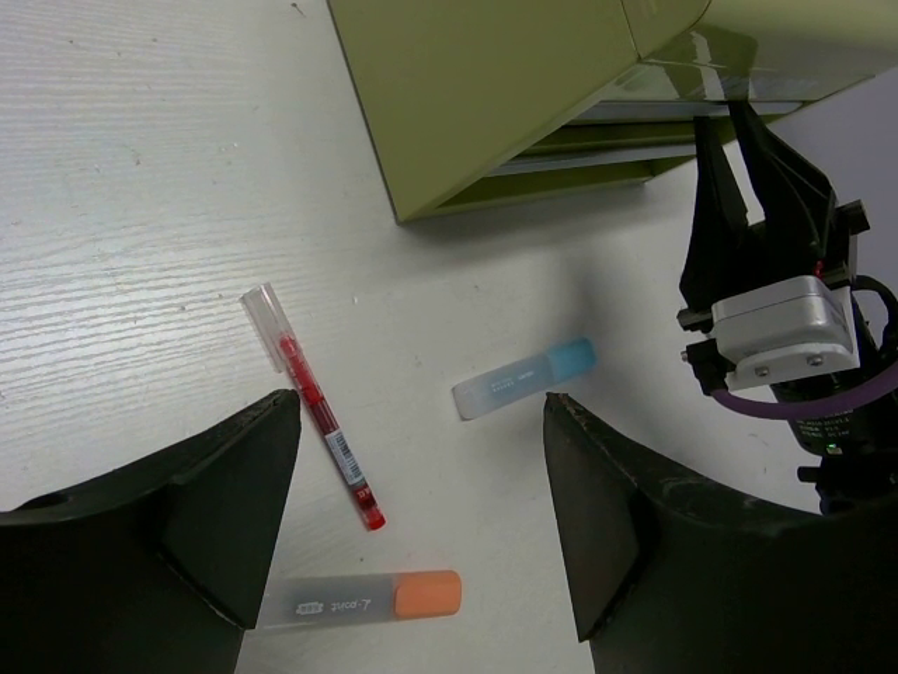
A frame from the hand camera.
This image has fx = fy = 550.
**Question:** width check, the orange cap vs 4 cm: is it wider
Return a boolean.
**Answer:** false

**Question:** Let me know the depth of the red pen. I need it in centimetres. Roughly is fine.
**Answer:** That's 28 cm.

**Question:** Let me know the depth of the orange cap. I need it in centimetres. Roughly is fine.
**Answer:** It's about 30 cm away.

